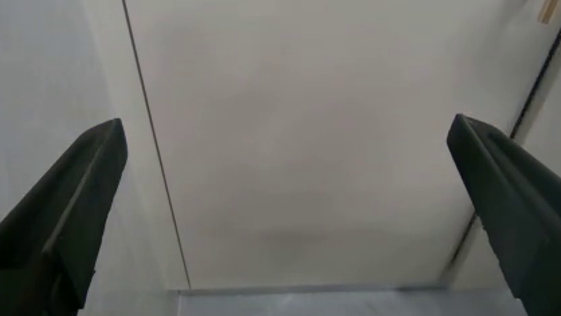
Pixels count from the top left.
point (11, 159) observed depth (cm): 23.5
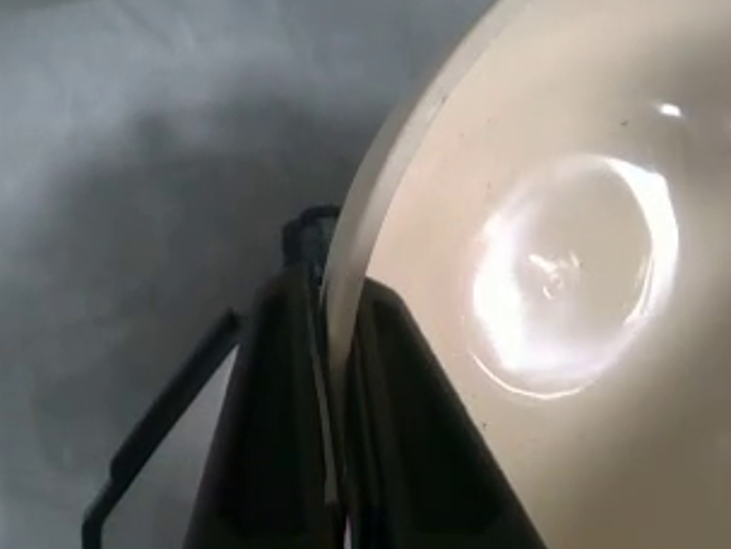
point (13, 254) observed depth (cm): 60.0
